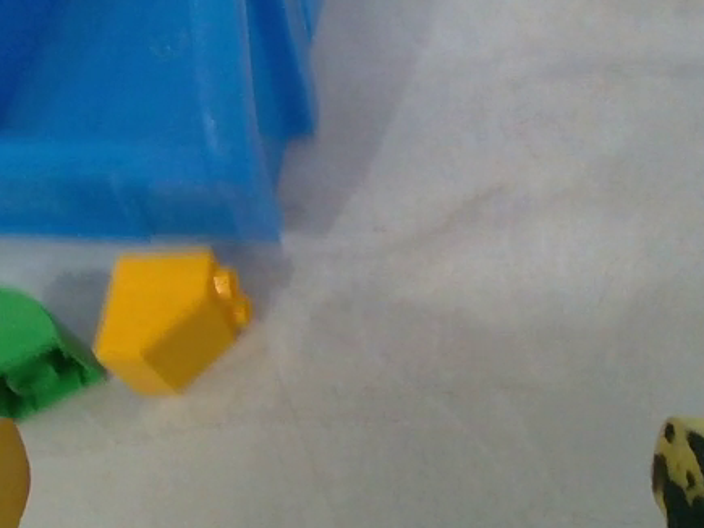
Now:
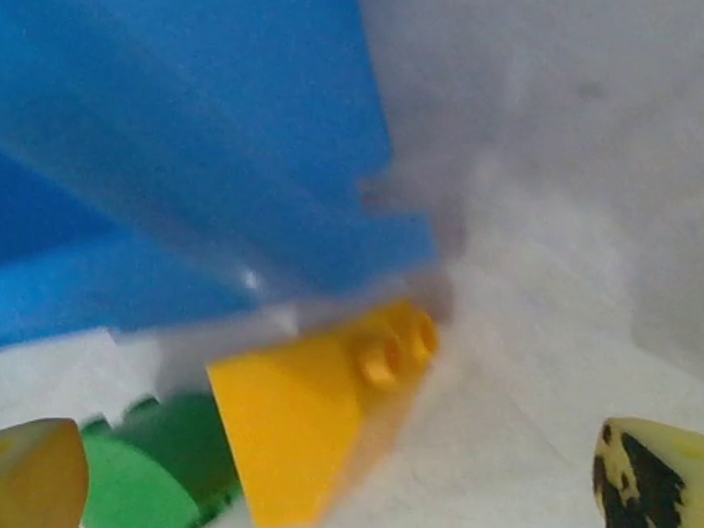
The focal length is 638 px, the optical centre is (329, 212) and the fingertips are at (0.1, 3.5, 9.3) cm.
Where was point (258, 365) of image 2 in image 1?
[161, 266]
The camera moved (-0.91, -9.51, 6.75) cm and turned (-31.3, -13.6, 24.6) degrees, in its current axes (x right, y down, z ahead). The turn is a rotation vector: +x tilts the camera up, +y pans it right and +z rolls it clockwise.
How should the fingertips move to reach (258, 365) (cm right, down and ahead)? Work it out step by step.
Same point in image 1: (161, 266)
Lens distortion: small
With the camera's turn undone = (161, 266) rotated by (31.3, 13.6, -24.6) degrees = (269, -52)
Disparity in y = -52 - 365 = -417 px
Pixels from centre = -52 - 212 = -264 px
Depth = (focal length * move down - pixels from centre * move ahead) / disparity = (638 * (-9.51) - (-264) * 6.75) / (-417) = (-6067.38 - (-1782)) / (-417) = -4285.38 / (-417) = 10.3 cm
Right of the camera = (x - centre x) * depth / focal length = (258 - 329) * 10.3 / 638 = -1.1 cm
Down from the camera = (y - centre y) * depth / focal length = (365 - 212) * 10.3 / 638 = 2.5 cm
Offset = (right, down, depth) - fingertips = (-1.1, 2.5, 10.3) - (0.1, 3.5, 9.3) = (-1.2, -1.0, 1.0) cm
If I closed now, would that point be between the fingertips? maybe
